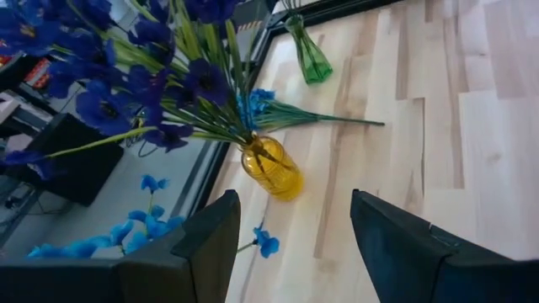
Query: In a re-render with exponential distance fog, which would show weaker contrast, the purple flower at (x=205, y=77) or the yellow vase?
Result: The yellow vase.
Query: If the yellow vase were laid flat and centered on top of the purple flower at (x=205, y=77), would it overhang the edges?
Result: Yes.
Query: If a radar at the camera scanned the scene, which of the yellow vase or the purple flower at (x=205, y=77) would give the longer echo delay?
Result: The yellow vase.
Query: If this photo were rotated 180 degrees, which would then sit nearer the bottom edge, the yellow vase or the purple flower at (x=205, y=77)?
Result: The purple flower.
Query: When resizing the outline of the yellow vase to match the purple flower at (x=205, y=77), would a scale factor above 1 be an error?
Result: Yes.
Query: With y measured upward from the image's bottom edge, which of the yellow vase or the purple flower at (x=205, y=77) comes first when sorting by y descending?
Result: The purple flower.
